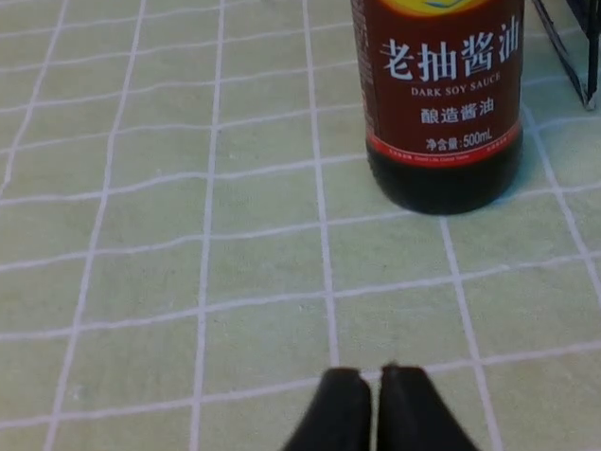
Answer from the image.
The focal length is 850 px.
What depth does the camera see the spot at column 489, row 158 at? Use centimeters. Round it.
The spot at column 489, row 158 has a depth from the camera of 32 centimeters.
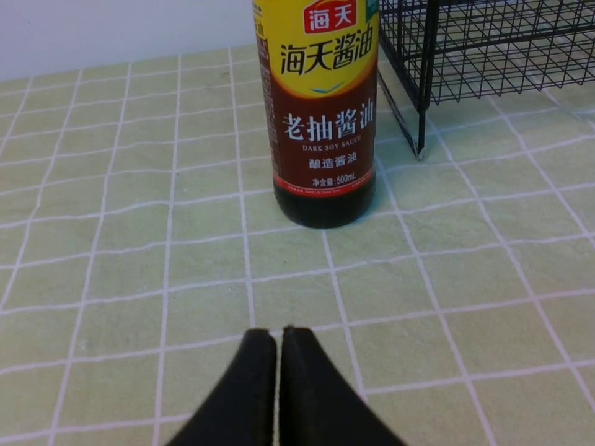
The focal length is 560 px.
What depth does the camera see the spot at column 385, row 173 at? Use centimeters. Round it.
The spot at column 385, row 173 has a depth from the camera of 38 centimeters.
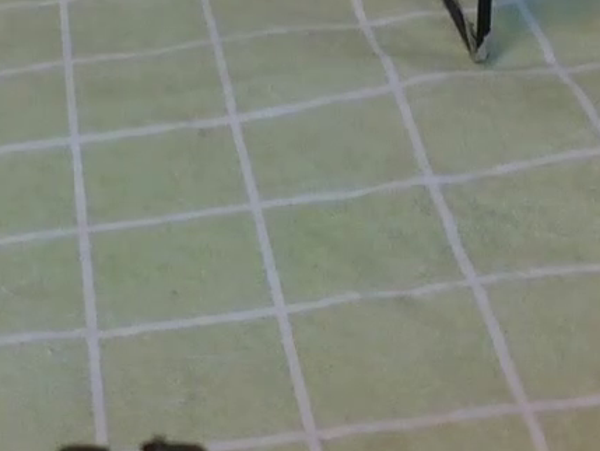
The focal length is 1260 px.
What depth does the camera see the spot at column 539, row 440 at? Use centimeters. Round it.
The spot at column 539, row 440 has a depth from the camera of 29 centimeters.
